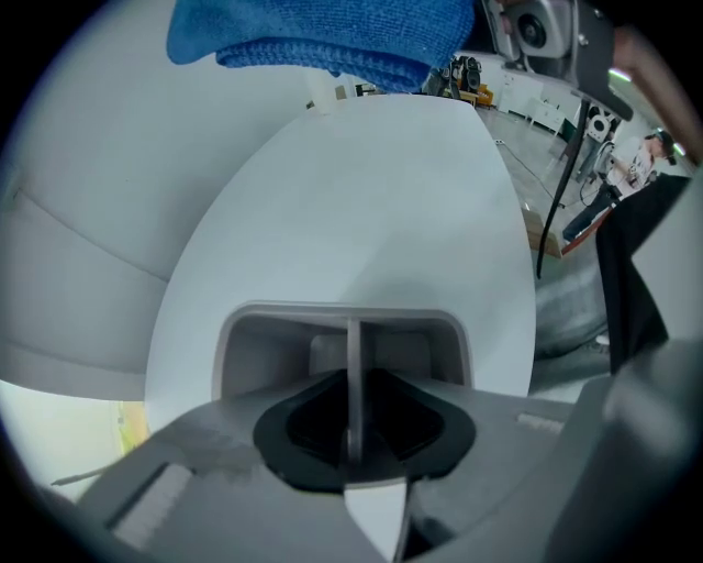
> Ranking the point at column 237, row 344 and the point at column 274, row 175 by distance from the camera, which comes out farther?
The point at column 274, row 175 is deeper.
> Who is nearer to the camera, the point at column 271, row 178 or the point at column 327, row 216?
It's the point at column 327, row 216.
> Please report the distance between the lens and the point at column 223, row 213.
Roughly 31.8cm from the viewpoint.
> Can you estimate how far the point at column 327, row 216 is from the point at column 271, row 178?
I'd say 21.1cm.
> Estimate the distance between the camera and the point at column 358, row 187.
Close to 25.2cm.
> Quick one: depth of the point at column 416, row 151?
Around 25.6cm.
